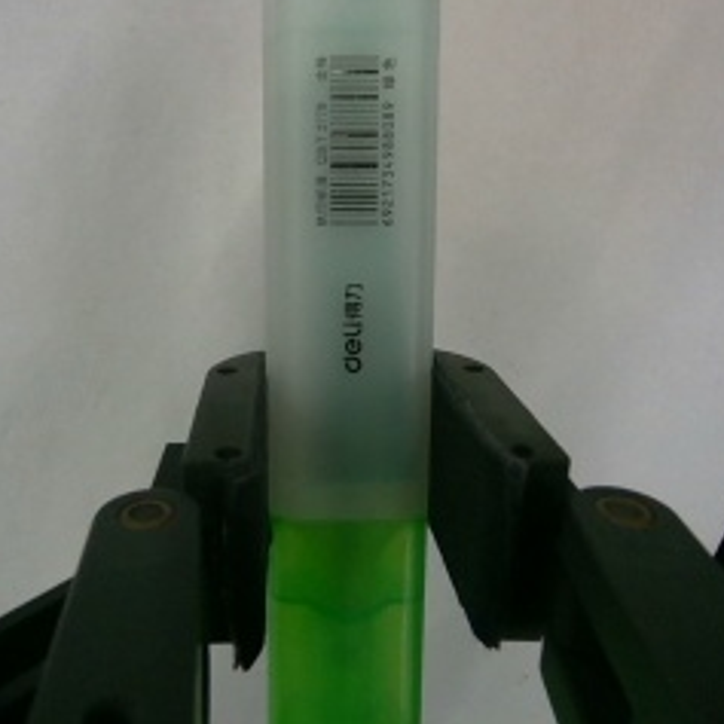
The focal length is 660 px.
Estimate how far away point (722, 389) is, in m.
0.17
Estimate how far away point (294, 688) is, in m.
0.09
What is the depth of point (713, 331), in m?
0.17
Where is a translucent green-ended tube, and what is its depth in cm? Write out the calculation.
Pixel: (349, 56)
Edges: (270, 360), (429, 360)
Span in the image = 429 - 270 = 159 px
Real span: about 2.0 cm
Distance from the camera = focal length * real span / span in the image = 660 * 2.0 / 159 = 8.3 cm
